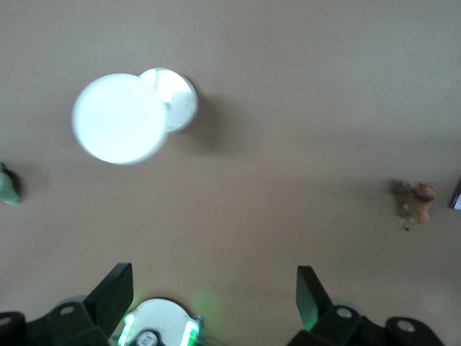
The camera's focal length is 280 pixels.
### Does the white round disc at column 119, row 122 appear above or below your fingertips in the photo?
above

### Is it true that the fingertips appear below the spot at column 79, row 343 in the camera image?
no

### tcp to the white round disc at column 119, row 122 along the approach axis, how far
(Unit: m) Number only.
0.195

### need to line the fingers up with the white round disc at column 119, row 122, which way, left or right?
left

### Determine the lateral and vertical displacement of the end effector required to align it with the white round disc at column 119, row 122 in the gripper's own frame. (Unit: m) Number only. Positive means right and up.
-0.132, 0.113

